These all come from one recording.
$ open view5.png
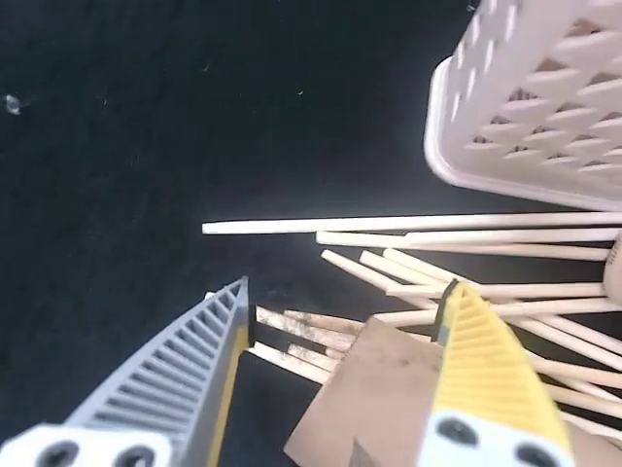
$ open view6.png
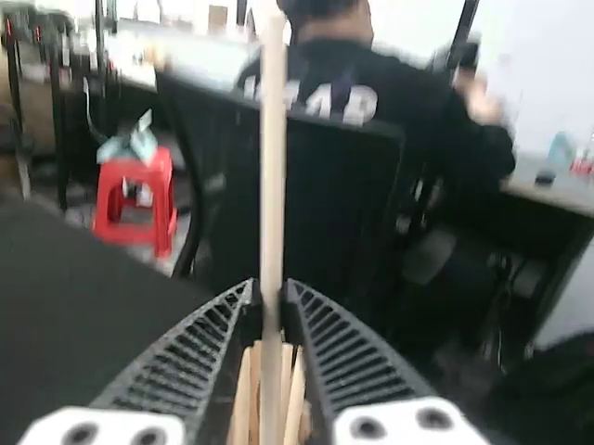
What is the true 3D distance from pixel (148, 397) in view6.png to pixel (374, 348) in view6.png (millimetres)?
51mm
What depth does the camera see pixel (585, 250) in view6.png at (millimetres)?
1341mm
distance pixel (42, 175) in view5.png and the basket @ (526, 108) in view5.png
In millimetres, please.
201mm
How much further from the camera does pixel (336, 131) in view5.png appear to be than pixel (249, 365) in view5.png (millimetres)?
35mm
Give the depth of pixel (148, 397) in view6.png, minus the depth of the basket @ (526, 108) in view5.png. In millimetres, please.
-71mm
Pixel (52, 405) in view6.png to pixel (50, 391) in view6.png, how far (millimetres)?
13mm
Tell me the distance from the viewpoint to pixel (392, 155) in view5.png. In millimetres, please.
216mm
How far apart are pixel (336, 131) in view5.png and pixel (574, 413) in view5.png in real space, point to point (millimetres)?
161mm
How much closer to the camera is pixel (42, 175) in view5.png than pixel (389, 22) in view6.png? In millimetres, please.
1594mm
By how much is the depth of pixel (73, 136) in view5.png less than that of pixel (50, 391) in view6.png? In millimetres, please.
120mm
